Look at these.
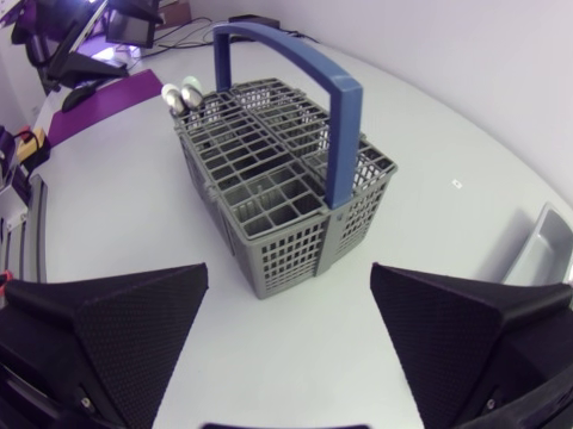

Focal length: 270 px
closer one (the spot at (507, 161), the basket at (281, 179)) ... The basket at (281, 179)
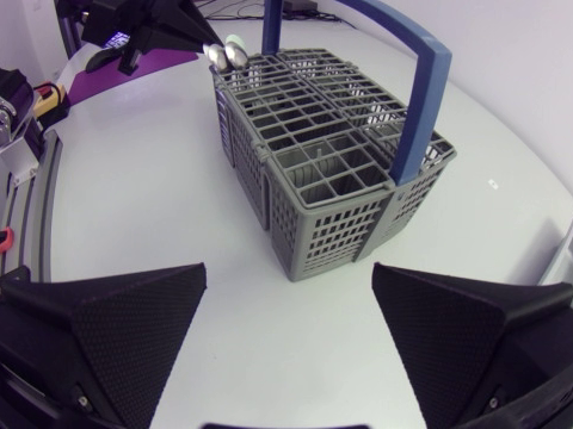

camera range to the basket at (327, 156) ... 17.2 centimeters
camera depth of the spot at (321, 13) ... 80.6 centimeters
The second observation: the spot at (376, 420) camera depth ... 17.2 centimeters
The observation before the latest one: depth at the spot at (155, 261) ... 29.4 centimeters
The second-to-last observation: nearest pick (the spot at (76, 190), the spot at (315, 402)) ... The spot at (315, 402)
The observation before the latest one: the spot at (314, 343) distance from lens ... 24.2 centimeters
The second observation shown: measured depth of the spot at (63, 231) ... 26.0 centimeters
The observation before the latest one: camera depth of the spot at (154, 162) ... 40.3 centimeters
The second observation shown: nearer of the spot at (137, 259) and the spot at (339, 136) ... The spot at (339, 136)
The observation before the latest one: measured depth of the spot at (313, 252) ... 23.7 centimeters
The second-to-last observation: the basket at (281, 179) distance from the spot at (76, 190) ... 38.8 centimeters
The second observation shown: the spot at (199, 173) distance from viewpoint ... 32.2 centimeters
